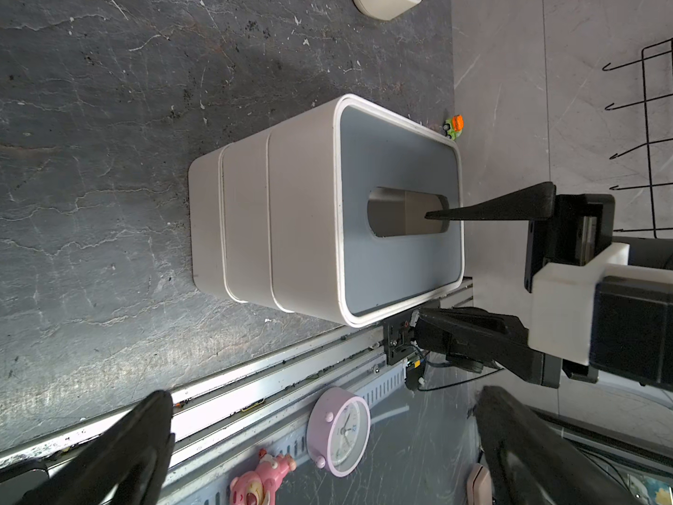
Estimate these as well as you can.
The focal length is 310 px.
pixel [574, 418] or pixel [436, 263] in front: Pixel [436, 263]
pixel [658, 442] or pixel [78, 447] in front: Pixel [78, 447]
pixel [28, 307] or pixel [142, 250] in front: Pixel [28, 307]
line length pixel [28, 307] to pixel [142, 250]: 76 millimetres
